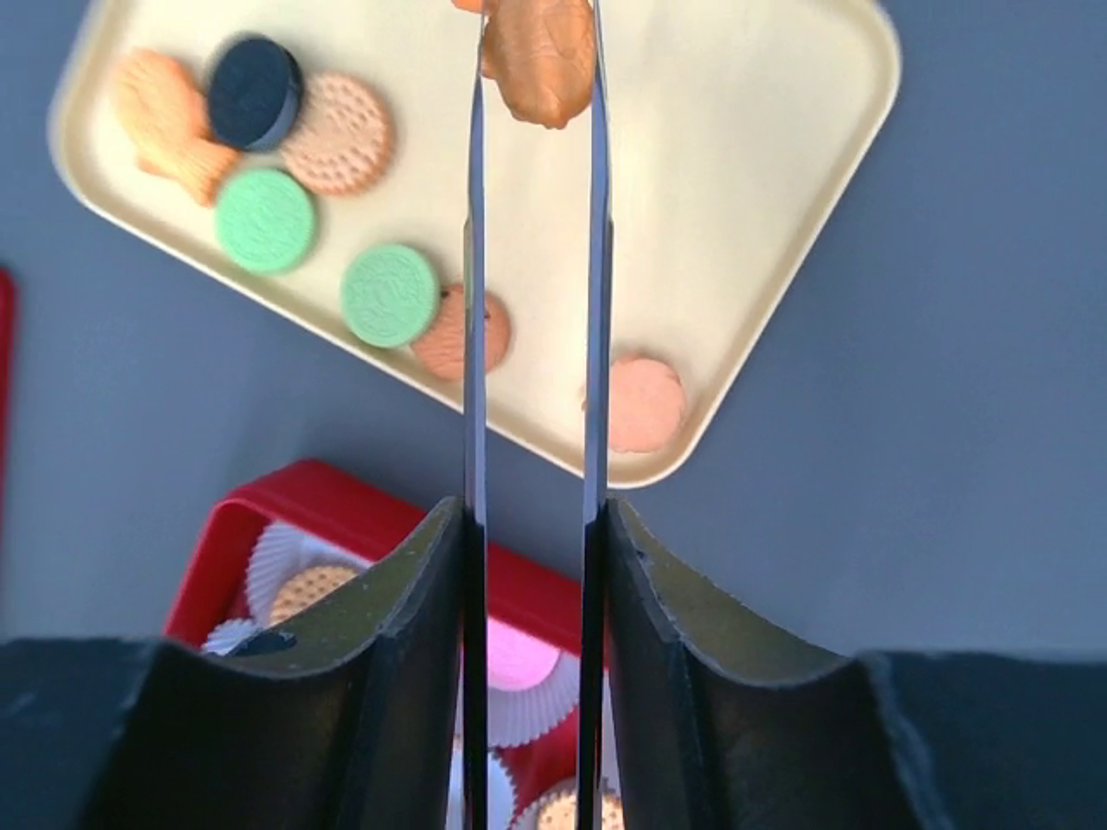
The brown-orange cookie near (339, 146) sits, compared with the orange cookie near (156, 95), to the right in the photo.
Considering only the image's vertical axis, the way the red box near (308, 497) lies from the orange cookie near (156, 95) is down.
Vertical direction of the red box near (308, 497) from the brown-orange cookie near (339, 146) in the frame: down
